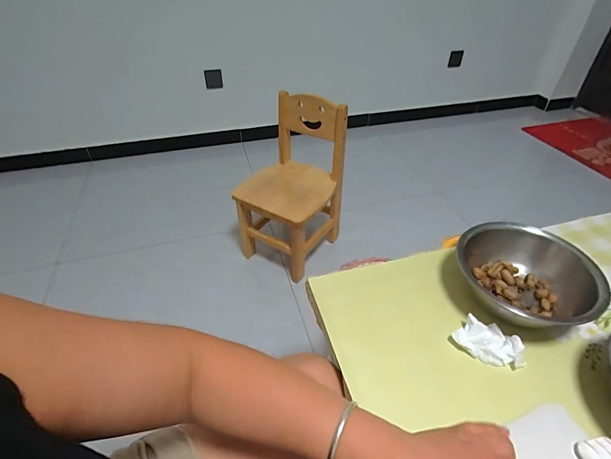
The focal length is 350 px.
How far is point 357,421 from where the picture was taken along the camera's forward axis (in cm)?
31.6

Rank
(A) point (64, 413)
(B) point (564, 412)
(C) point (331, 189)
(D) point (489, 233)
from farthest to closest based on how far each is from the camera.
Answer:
(C) point (331, 189) → (D) point (489, 233) → (B) point (564, 412) → (A) point (64, 413)

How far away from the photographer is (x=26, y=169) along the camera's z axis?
67.87 inches

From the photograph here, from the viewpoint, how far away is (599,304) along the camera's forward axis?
454 mm

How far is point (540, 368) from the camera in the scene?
0.459 meters

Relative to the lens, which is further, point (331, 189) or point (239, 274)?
point (239, 274)

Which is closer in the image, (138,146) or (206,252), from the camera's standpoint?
(206,252)

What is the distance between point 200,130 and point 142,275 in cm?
78.5

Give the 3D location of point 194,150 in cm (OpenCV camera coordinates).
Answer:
(-58.6, -41.8, 184.5)

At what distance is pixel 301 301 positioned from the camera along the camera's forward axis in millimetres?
1201

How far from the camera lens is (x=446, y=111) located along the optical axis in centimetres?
234.3

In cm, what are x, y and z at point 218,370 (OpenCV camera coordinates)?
(-8.4, 13.6, 33.7)

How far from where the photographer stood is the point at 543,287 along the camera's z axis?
1.793ft

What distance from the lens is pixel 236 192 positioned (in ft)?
3.808

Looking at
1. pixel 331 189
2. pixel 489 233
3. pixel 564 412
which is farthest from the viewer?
pixel 331 189

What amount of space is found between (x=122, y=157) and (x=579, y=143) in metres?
2.675

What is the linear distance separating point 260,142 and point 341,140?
95.6 centimetres

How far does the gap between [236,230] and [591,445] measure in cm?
116.2

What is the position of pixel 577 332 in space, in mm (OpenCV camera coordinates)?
(387, 146, 497)

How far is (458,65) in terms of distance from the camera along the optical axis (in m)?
2.350

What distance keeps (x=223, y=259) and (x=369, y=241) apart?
0.704 m

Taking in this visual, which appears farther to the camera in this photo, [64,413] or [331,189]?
[331,189]

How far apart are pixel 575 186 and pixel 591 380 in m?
1.729
